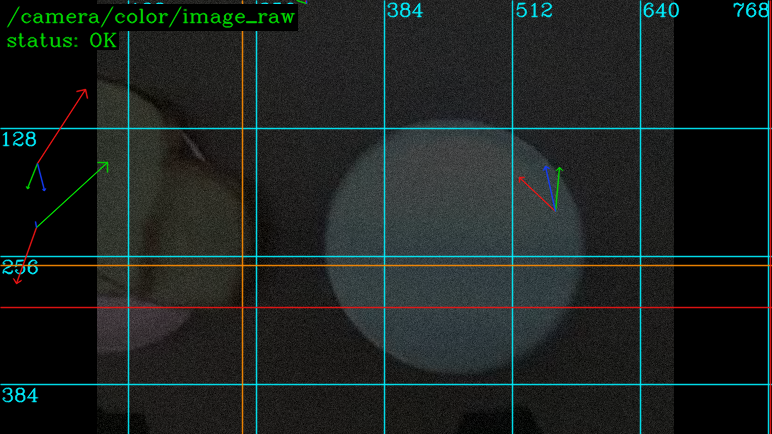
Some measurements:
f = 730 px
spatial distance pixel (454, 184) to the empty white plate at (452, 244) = 4.4 centimetres
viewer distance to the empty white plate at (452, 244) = 54.0 centimetres
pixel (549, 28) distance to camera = 52.9 centimetres
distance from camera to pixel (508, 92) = 53.7 centimetres
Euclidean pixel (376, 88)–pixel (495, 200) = 12.2 centimetres
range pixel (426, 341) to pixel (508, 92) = 19.5 centimetres
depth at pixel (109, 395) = 58.5 centimetres
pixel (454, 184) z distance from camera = 53.6 centimetres
